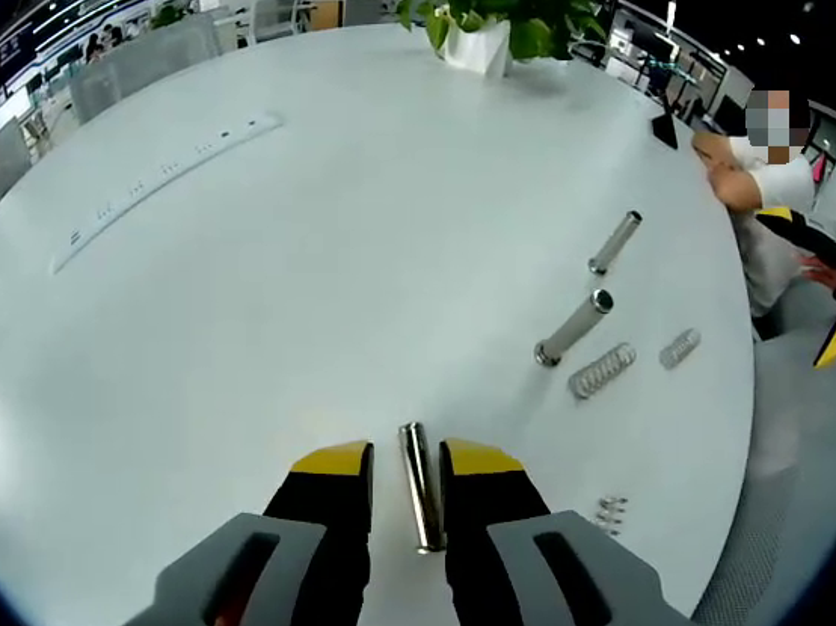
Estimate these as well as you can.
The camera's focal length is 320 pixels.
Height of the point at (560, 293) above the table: 0.0 cm
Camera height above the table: 14.8 cm
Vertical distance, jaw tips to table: 2.0 cm
